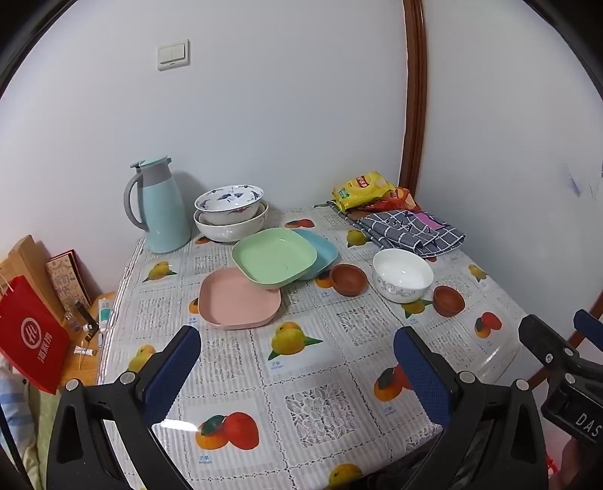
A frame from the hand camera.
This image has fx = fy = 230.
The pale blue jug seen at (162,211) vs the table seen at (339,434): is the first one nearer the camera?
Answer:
no
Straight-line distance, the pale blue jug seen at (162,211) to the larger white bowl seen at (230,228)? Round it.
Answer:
approx. 0.18 m
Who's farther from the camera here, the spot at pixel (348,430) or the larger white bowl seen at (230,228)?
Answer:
the larger white bowl seen at (230,228)
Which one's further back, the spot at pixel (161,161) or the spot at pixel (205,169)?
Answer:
the spot at pixel (205,169)
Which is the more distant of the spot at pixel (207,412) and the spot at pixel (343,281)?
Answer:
the spot at pixel (343,281)
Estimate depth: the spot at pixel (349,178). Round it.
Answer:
approx. 0.76 m
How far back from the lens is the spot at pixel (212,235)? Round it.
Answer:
approx. 0.51 m
